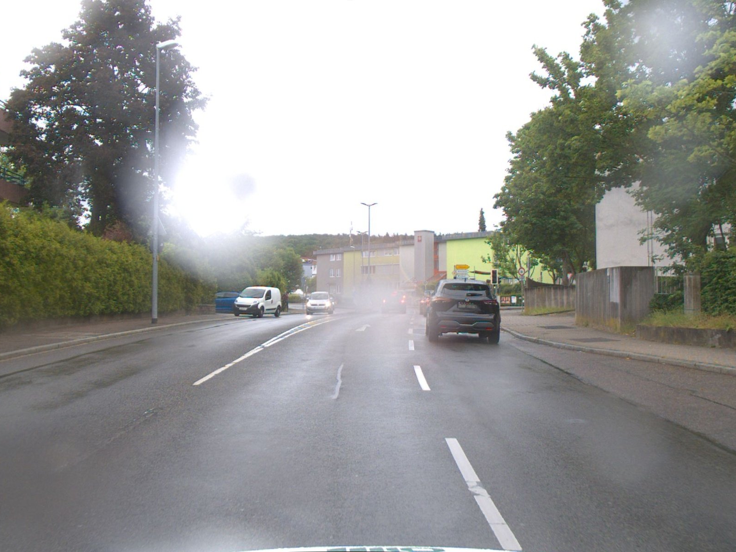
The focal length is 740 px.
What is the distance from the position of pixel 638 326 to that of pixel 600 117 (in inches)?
255

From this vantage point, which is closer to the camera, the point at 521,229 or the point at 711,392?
the point at 711,392

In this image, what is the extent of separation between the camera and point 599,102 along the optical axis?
2308 centimetres

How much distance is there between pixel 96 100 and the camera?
101 ft

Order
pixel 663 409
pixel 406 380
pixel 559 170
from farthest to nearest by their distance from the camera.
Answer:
pixel 559 170
pixel 406 380
pixel 663 409

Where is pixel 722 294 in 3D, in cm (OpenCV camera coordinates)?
(817, 41, 1738)

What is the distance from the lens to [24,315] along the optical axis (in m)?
21.2

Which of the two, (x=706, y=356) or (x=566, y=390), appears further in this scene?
(x=706, y=356)

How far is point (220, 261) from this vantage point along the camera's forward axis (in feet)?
169

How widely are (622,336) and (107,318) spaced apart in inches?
737

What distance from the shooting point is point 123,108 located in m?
34.2

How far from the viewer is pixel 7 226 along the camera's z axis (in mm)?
20358

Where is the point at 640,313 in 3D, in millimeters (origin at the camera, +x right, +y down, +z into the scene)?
(7606, 994, 21006)

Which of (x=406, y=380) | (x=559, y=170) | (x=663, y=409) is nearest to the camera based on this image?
(x=663, y=409)

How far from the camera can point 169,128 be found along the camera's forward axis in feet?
110

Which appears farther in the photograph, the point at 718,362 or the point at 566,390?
the point at 718,362

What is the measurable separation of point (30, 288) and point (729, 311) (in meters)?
18.5

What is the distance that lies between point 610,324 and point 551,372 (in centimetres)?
1049

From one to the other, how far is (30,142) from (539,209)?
30.1 metres

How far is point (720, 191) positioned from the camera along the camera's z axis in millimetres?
23197

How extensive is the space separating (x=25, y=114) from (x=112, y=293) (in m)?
9.26

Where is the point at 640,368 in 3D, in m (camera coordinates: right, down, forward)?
(4.86, 1.57, 13.41)

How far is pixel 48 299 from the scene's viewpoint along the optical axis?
2265 centimetres
